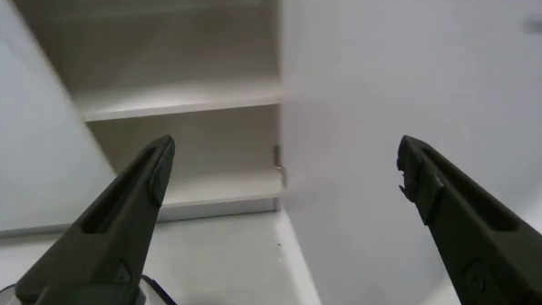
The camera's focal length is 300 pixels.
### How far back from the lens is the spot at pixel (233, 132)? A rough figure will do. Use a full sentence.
The camera is separated from the spot at pixel (233, 132) by 82 centimetres.

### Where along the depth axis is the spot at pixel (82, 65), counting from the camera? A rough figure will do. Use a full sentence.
The spot at pixel (82, 65) is at a depth of 62 centimetres.

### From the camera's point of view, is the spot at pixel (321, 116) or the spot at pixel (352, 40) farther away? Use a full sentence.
Between the spot at pixel (352, 40) and the spot at pixel (321, 116), the one lying at greater depth is the spot at pixel (321, 116).

